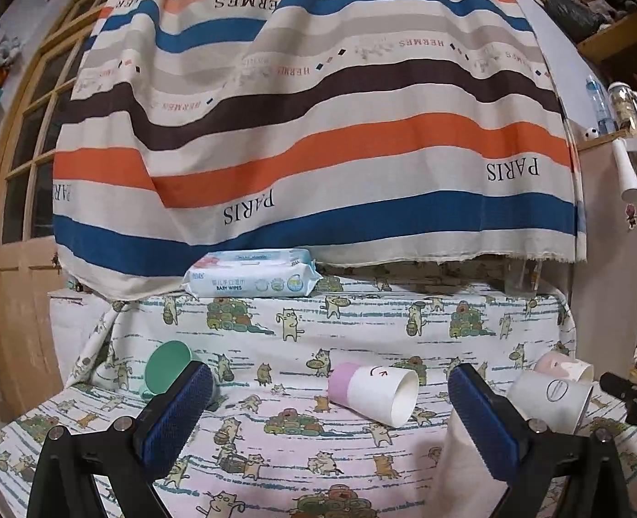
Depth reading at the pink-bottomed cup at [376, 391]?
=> 30.4 cm
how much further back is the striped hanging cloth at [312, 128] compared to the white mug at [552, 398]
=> 25.5 cm
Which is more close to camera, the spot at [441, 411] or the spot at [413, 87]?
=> The spot at [441, 411]
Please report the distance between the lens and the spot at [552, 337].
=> 43.9 cm
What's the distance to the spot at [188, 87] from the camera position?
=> 45.8 cm
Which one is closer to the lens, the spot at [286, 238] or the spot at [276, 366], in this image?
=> The spot at [276, 366]
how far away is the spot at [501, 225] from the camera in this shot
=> 44.9 cm
